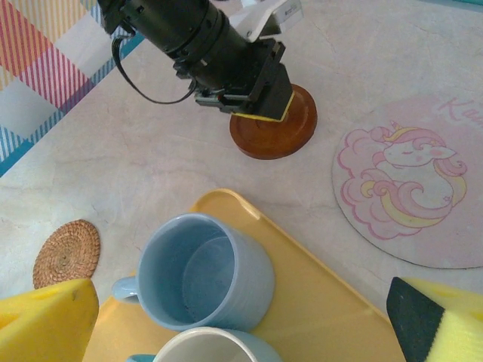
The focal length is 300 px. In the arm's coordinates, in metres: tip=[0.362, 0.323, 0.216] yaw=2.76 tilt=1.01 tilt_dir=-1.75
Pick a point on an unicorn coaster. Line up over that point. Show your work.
Unicorn coaster: pixel (411, 181)
Spot straight below the gripper: (311, 329)
Gap right in the image ≈ 0.111 m
Gap up in the image ≈ 0.125 m
Image right, in the arm's axes = (cos(yaw), sin(yaw)) = (cos(2.76), sin(2.76)) = (-0.928, 0.372)
Image up, in the arm's axes = (-sin(yaw), cos(yaw)) = (-0.372, -0.928)
Move = gap right · image right + gap up · image up = 0.111 · (-0.928, 0.372) + 0.125 · (-0.372, -0.928) = (-0.150, -0.075) m
Goal = tip + move = (0.362, 0.323) + (-0.150, -0.075) = (0.212, 0.248) m
Distance to move = √((-0.150)² + (-0.075)²) = 0.168 m
Lined up to begin with (within 0.02 m)? 0.168 ≥ 0.02, so no
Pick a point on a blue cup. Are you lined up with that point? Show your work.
Blue cup: pixel (200, 275)
Spot straight below the gripper: (311, 329)
Gap right in the image ≈ -0.108 m
Gap up in the image ≈ 0.054 m
Image right, in the arm's axes = (cos(yaw), sin(yaw)) = (cos(2.76), sin(2.76)) = (-0.928, 0.372)
Image up, in the arm's axes = (-sin(yaw), cos(yaw)) = (-0.372, -0.928)
Move = gap right · image right + gap up · image up = -0.108 · (-0.928, 0.372) + 0.054 · (-0.372, -0.928) = (0.080, -0.090) m
Goal = tip + move = (0.362, 0.323) + (0.080, -0.090) = (0.442, 0.233) m
Distance to move = √(0.080² + (-0.090)²) = 0.120 m
Lined up (within 0.02 m)? 0.120 ≥ 0.02, so no
